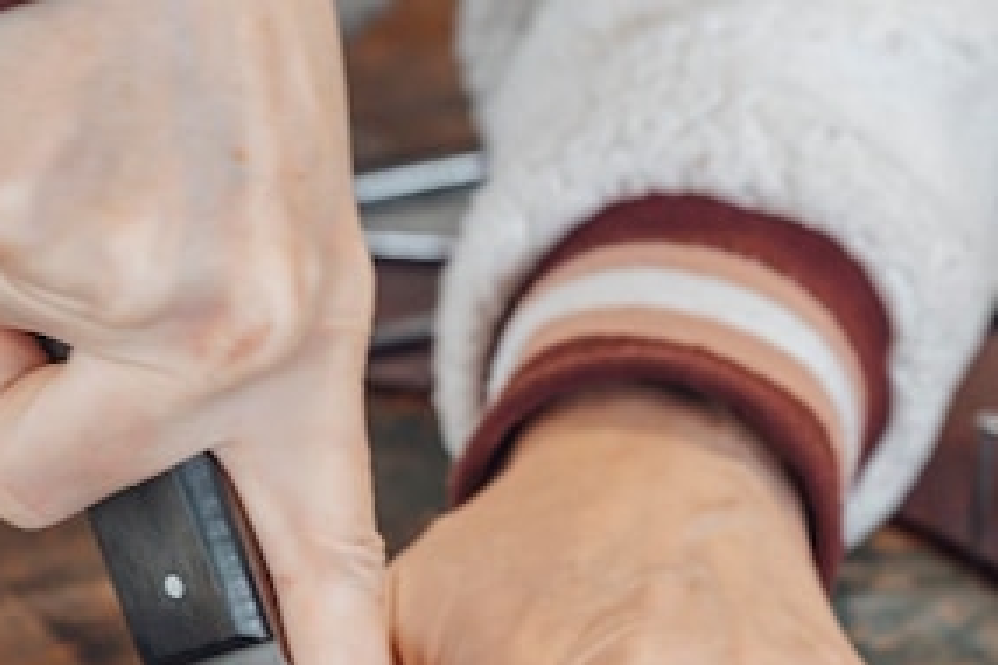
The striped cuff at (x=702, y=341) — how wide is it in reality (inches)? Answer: 3.4 inches
